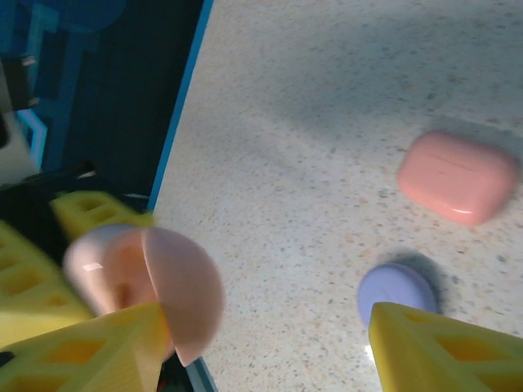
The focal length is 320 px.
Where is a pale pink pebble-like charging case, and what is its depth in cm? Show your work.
Location: (120, 265)
Endpoints: (80, 238), (219, 323)
Size in the image = sqrt((219 - 80)^2 + (323 - 238)^2) = 163 px
Real size ≈ 4.8 cm
Distance = focal length * real size / size in the image = 320 * 4.8 / 163 = 9.4 cm
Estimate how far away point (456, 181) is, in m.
0.17
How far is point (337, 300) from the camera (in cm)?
24.8
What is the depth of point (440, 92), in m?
0.21
